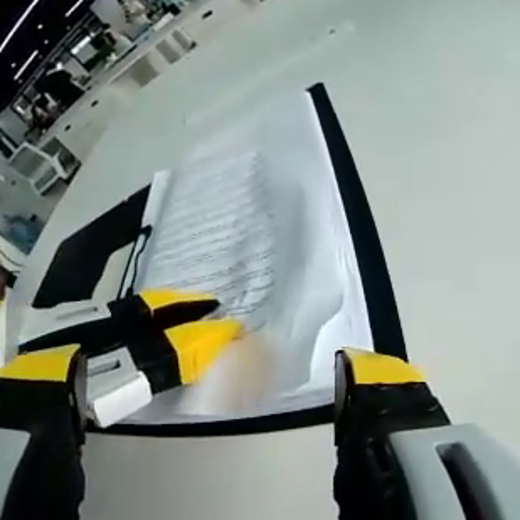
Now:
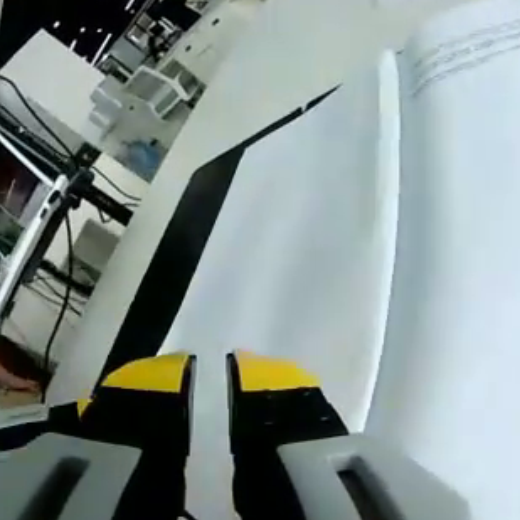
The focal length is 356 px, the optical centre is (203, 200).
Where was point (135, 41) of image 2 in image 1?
[20, 112]
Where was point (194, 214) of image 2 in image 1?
[58, 272]
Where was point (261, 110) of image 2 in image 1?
[104, 200]
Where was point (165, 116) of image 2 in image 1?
[44, 193]
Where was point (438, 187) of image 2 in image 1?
[160, 246]
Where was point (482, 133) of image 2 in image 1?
[185, 219]
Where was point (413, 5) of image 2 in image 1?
[202, 128]
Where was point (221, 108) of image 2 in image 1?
[81, 196]
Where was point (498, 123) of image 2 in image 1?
[194, 213]
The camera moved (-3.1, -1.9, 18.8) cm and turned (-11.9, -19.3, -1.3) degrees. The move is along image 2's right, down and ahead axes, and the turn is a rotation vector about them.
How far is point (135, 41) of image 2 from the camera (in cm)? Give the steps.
Match in image 1: (20, 112)
Lens distortion: too large to triangulate
Depth: about 484.4 cm
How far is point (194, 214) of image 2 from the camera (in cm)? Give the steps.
Match in image 1: (58, 272)
Lens distortion: too large to triangulate
Depth: about 37.1 cm
